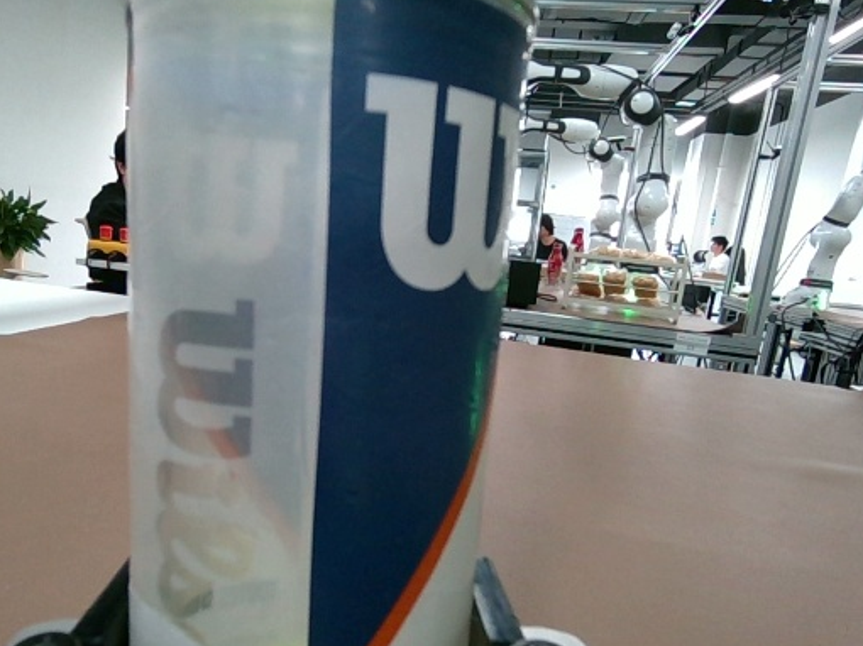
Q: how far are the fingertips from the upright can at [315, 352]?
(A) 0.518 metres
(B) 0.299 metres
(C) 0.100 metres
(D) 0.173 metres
(C) 0.100 metres
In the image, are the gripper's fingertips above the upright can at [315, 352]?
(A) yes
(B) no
(B) no
